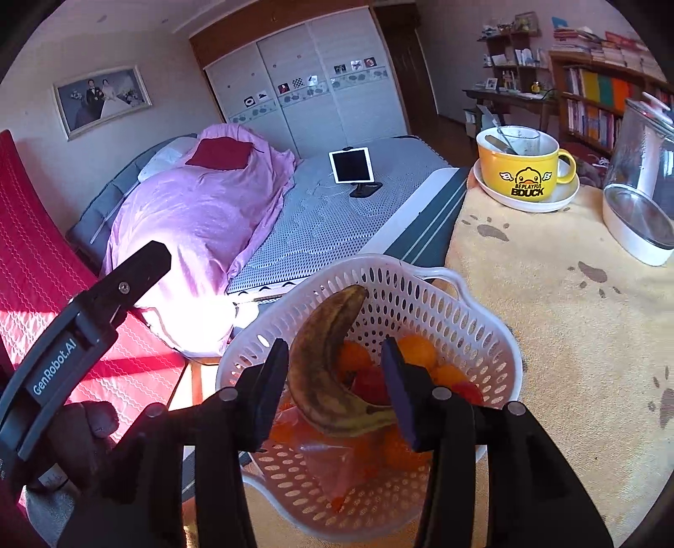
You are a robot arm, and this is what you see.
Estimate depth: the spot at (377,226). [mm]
Roughly 976 millimeters.

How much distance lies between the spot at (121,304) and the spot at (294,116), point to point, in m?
Around 3.620 meters, point to point.

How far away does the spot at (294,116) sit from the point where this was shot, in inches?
Its depth is about 116.4 inches.

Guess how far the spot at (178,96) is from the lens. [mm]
I'd estimate 2036 millimeters.

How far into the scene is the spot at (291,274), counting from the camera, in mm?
Roughly 931 millimeters.

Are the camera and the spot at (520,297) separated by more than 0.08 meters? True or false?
true

